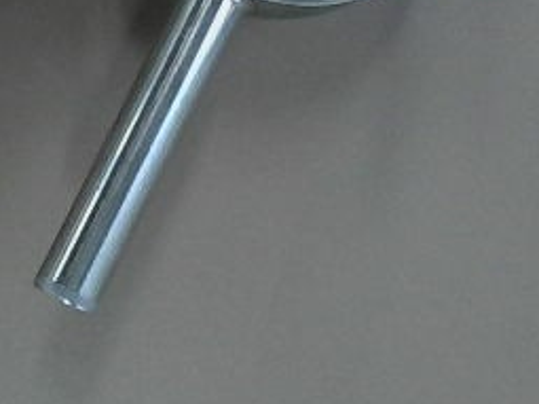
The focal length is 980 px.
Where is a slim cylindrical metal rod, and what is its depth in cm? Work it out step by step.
Location: (98, 225)
Endpoints: (109, 130), (166, 158)
Apparent size = √((166 − 109)² + (158 − 130)²) = 64 px
True size ≈ 1.7 cm
Distance from the camera = focal length × true size / apparent size = 980 × 1.7 / 64 = 26.0 cm
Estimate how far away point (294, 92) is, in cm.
31.0
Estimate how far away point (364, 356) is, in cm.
31.7
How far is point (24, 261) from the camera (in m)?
0.31
